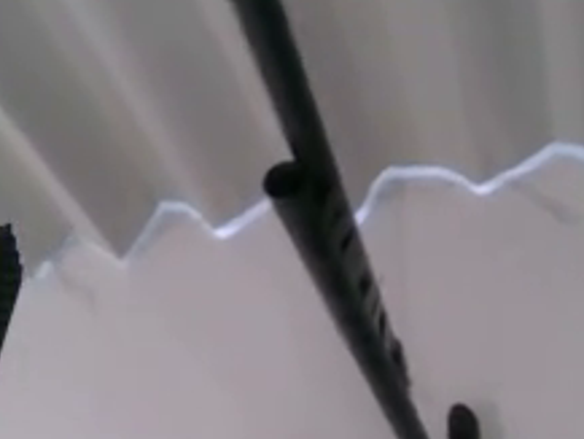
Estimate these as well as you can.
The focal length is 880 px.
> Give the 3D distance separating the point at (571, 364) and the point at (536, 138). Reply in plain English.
The distance from the point at (571, 364) to the point at (536, 138) is 1.1 feet.
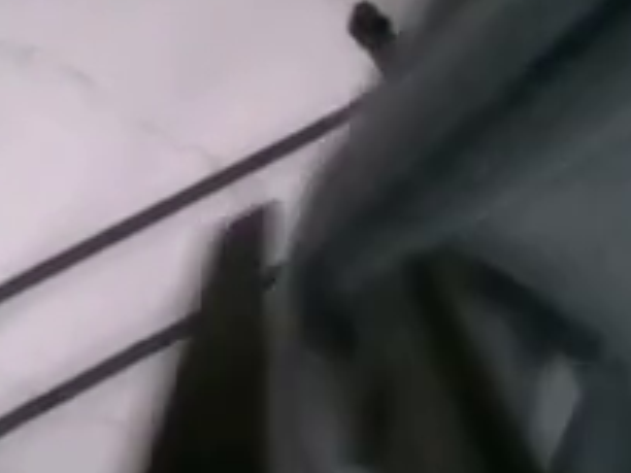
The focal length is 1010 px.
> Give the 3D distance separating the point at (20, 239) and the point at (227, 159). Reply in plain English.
The distance from the point at (20, 239) to the point at (227, 159) is 0.9 feet.
